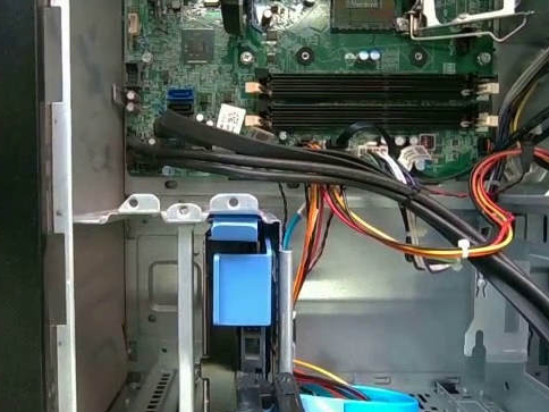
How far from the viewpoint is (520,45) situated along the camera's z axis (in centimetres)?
32.3

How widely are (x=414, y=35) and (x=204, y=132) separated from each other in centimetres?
16.6

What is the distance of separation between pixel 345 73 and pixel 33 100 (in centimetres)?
21.1

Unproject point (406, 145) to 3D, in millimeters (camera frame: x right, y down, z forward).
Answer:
(86, -39, 303)

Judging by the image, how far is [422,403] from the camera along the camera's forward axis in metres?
0.307

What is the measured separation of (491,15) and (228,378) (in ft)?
0.881

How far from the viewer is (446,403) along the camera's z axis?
0.305 meters

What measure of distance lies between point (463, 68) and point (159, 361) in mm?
292

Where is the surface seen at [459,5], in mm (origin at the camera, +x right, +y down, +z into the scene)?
(123, -133, 308)

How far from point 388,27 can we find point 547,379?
0.251m

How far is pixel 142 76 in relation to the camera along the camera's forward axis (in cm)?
29.4

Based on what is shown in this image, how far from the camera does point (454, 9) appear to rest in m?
0.308

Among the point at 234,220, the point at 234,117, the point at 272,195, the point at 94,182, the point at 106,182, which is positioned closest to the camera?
the point at 234,220

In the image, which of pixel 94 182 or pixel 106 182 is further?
pixel 106 182

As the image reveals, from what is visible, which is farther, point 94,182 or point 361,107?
point 361,107

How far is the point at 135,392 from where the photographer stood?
0.291 meters

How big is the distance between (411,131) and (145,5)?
196mm

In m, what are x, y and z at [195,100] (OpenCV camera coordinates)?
(-0.053, -0.071, 0.298)

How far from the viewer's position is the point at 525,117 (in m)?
0.312

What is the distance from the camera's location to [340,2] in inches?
11.94

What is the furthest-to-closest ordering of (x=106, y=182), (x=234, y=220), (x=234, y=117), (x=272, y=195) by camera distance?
(x=272, y=195) → (x=234, y=117) → (x=106, y=182) → (x=234, y=220)

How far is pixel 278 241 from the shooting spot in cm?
17.4

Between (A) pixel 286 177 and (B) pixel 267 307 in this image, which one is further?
(A) pixel 286 177
